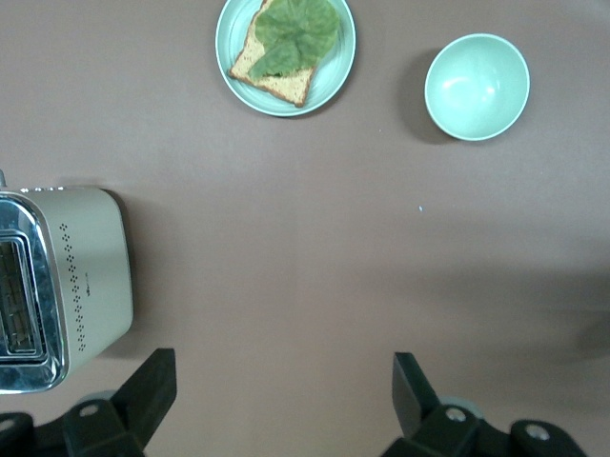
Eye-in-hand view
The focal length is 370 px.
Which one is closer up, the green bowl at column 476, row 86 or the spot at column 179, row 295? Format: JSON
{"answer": "green bowl at column 476, row 86"}
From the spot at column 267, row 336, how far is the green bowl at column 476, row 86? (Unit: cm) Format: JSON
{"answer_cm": 49.5}
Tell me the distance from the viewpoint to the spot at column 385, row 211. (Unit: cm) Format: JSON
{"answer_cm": 56.7}
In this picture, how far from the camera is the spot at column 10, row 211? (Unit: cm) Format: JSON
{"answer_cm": 41.8}
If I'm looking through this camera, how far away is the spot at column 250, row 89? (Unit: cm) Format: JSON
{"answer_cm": 54.1}
